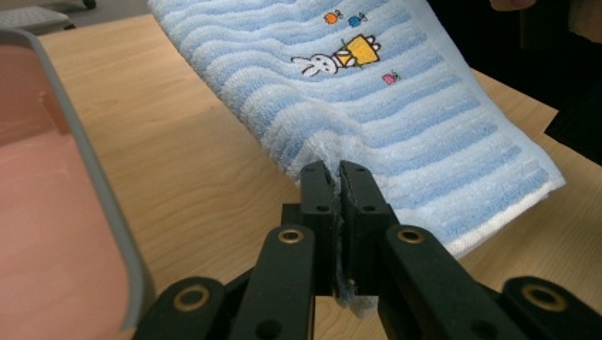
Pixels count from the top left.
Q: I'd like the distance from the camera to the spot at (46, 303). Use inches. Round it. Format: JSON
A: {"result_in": 7}
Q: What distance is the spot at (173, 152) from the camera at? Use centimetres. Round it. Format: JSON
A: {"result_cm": 27}
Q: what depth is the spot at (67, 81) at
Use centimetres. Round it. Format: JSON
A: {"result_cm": 33}
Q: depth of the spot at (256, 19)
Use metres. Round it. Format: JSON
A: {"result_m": 0.19}
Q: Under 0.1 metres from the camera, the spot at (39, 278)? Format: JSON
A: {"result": false}
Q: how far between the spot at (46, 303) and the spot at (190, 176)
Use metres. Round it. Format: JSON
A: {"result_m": 0.12}
